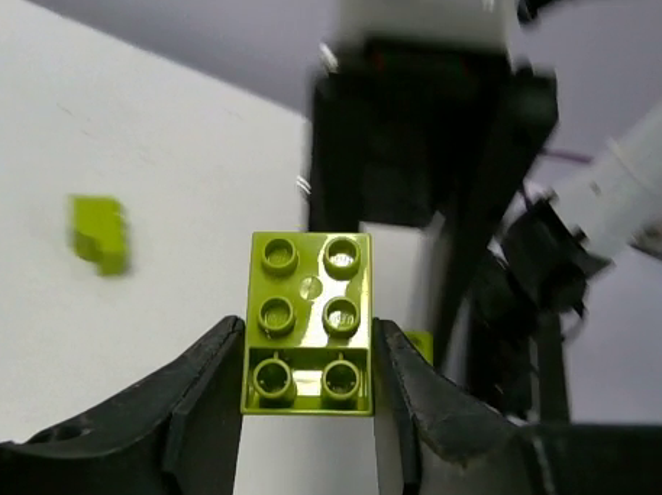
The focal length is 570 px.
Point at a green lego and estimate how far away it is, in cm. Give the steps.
Position in the image: (309, 294)
Opposite edges: (307, 233), (307, 413)
Apparent size = 413 - 233 = 180 px
Actual size: about 4.6 cm
Depth = focal length * actual size / apparent size = 570 * 4.6 / 180 = 14.6 cm
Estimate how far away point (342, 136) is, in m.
0.191
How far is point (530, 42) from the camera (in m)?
0.670
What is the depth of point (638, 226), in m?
0.447
